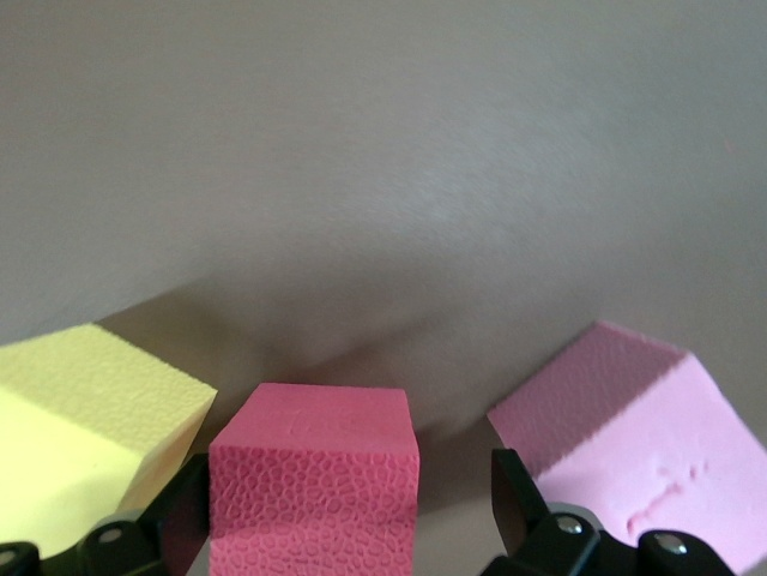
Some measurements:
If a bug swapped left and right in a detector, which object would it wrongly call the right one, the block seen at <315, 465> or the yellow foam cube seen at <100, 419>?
the yellow foam cube
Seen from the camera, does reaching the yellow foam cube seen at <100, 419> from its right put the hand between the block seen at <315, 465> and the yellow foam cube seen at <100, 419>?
yes
